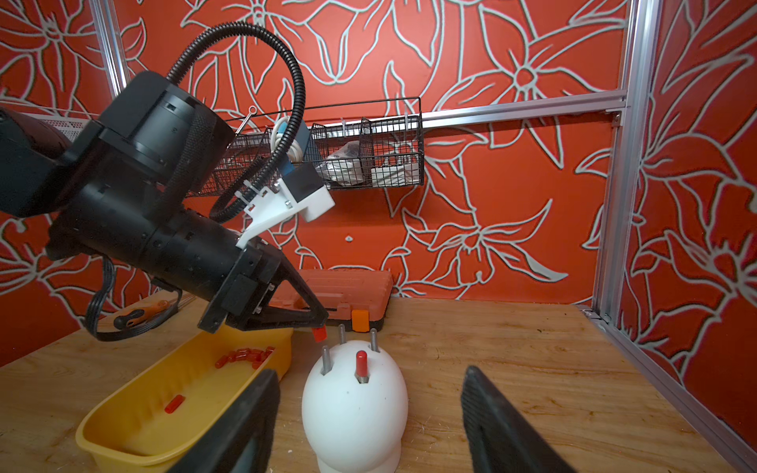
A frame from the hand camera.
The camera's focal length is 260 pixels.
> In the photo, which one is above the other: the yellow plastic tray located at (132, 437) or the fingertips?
The fingertips.
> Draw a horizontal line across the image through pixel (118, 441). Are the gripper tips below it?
No.
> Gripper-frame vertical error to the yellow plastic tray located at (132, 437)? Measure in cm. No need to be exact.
Down: 29 centimetres.
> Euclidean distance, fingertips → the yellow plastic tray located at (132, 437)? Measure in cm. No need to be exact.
44 centimetres.
